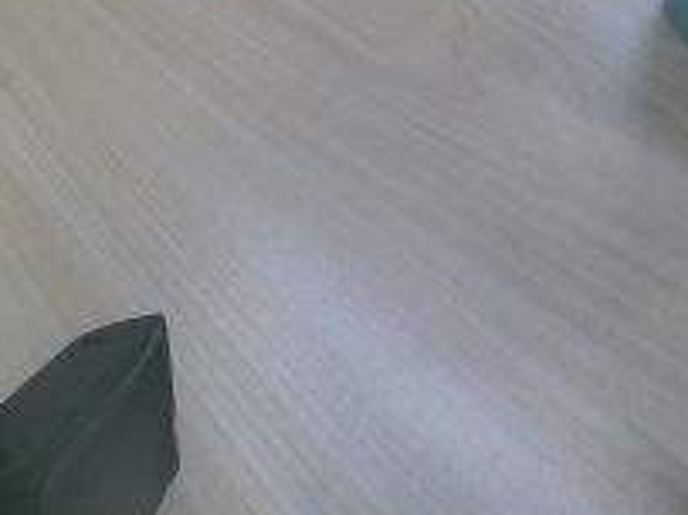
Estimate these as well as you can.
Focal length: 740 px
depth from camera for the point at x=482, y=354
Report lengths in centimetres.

13.6

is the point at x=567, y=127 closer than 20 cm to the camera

yep

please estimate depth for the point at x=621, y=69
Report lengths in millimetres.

177

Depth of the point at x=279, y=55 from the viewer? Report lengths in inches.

8.1

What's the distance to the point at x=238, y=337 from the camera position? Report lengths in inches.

5.9

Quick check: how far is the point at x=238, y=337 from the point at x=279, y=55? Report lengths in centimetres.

9.1

